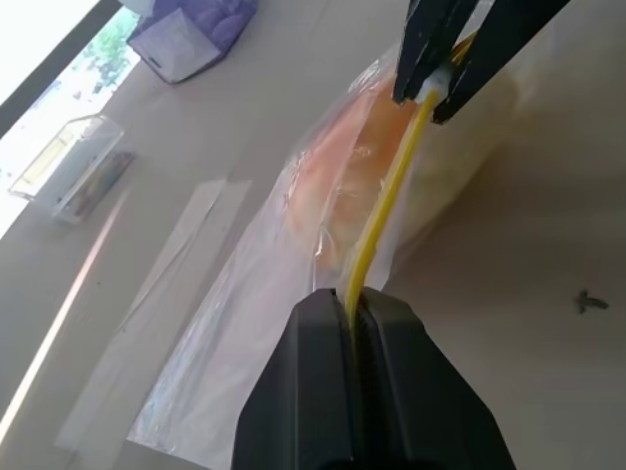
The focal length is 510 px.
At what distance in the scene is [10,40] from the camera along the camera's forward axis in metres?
0.763

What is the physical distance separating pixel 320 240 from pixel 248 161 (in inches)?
7.52

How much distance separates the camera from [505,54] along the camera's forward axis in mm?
119

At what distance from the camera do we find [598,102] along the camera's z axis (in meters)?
0.184

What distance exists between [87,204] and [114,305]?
17.7 centimetres

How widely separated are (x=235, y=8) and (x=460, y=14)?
17.04 inches

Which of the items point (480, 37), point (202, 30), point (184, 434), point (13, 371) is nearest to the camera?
point (480, 37)

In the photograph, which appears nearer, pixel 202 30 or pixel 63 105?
pixel 202 30

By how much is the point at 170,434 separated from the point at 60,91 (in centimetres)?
77.1

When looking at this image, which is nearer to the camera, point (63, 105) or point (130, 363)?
point (130, 363)

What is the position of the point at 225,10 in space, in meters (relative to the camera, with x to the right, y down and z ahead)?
(-0.083, -0.212, 0.488)

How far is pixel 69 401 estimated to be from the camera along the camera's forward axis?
273 millimetres

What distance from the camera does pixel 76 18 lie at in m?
0.827

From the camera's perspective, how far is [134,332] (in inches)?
10.86

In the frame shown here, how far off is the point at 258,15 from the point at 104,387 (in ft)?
1.318

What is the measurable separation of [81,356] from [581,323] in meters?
0.271

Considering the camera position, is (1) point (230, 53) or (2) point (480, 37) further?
(1) point (230, 53)

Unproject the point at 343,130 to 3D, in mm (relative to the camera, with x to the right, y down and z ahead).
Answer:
(9, -33, 163)

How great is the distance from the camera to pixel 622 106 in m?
0.177

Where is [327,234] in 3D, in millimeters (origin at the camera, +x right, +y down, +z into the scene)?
(4, 0, 144)

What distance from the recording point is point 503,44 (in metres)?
0.117

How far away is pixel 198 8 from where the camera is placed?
0.468 m

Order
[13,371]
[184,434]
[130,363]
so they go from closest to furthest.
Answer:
[184,434] < [130,363] < [13,371]
